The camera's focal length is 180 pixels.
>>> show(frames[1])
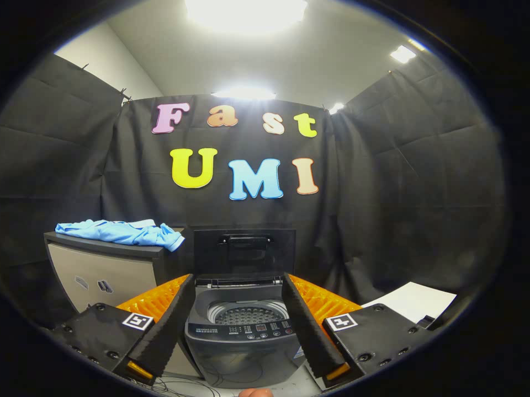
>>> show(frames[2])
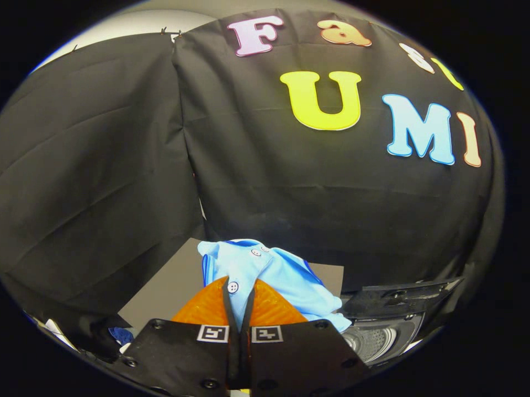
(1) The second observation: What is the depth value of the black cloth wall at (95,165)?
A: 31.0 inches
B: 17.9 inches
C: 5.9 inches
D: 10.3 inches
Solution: B
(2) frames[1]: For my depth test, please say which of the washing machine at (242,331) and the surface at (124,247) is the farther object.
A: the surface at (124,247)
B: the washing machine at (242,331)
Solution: B
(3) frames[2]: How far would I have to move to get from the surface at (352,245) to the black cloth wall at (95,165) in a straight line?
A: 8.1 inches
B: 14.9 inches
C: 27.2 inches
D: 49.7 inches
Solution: D
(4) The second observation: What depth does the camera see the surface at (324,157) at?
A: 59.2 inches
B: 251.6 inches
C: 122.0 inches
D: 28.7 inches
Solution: D
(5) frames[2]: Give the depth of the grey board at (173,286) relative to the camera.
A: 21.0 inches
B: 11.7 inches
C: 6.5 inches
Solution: B
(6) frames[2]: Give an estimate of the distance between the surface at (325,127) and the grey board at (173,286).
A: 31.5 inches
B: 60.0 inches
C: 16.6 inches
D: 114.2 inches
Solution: A
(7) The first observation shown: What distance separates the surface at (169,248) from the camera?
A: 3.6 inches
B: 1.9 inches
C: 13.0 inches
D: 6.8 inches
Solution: C
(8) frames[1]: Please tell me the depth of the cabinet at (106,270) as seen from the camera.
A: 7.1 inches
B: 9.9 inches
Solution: B
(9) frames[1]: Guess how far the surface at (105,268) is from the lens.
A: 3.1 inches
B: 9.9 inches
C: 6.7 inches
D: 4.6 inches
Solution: B
